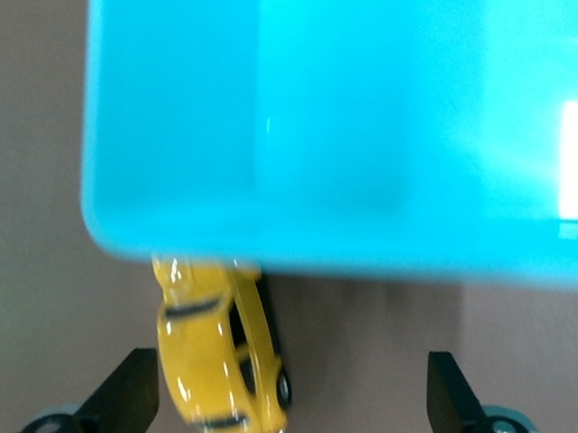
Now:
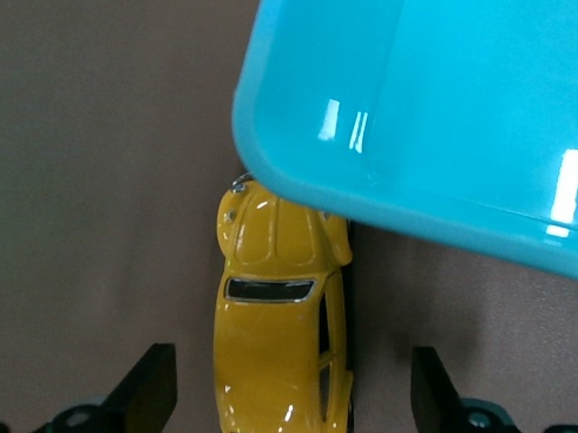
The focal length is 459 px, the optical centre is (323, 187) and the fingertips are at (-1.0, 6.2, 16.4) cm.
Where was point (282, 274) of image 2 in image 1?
[199, 295]
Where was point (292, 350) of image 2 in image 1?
[212, 352]
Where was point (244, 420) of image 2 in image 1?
[196, 408]
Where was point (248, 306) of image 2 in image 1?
[179, 324]
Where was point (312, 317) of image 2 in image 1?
[222, 325]
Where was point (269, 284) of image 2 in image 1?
[191, 305]
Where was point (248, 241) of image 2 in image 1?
[173, 275]
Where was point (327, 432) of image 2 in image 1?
[260, 407]
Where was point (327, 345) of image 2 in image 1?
[244, 341]
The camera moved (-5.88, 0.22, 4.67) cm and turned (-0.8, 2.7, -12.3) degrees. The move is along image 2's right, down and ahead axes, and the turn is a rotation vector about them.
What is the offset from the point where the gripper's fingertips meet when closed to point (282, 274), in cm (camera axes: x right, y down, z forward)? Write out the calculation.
Match in image 1: (199, 295)
Lens distortion: small
Without the rotation = (199, 295) rotated by (0.8, -2.7, 12.3) degrees = (156, 258)
Shift in x = 156 - 282 = -126 px
Pixels from centre = 156 - 323 = -167 px
Depth = (focal length × move right - pixels from centre × move ahead) / shift = (459 × (-5.88) - (-167) × 4.67) / (-126) = (-2698.92 - (-779.89)) / (-126) = -1919.03 / (-126) = 15.2 cm
Right of the camera = (x - centre x) × depth / focal length = (282 - 323) × 15.2 / 459 = -1.4 cm
Down from the camera = (y - centre y) × depth / focal length = (274 - 187) × 15.2 / 459 = 2.9 cm
Offset = (right, down, depth) - fingertips = (-1.4, 2.9, 15.2) - (-1.0, 6.2, 16.4) = (-0.4, -3.3, -1.2) cm
Between the fingers? no
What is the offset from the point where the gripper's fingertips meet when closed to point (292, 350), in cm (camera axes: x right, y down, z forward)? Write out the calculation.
Match in image 1: (212, 352)
Lens distortion: small
Without the rotation = (212, 352) rotated by (0.8, -2.7, 12.3) degrees = (157, 317)
Shift in x = 157 - 292 = -135 px
Pixels from centre = 157 - 323 = -166 px
Depth = (focal length × move right - pixels from centre × move ahead) / shift = (459 × (-5.88) - (-166) × 4.67) / (-135) = (-2698.92 - (-775.22)) / (-135) = -1923.7 / (-135) = 14.2 cm
Right of the camera = (x - centre x) × depth / focal length = (292 - 323) × 14.2 / 459 = -1.0 cm
Down from the camera = (y - centre y) × depth / focal length = (350 - 187) × 14.2 / 459 = 5.0 cm
Offset = (right, down, depth) - fingertips = (-1.0, 5.0, 14.2) - (-1.0, 6.2, 16.4) = (0.0, -1.2, -2.2) cm
Between the fingers? maybe
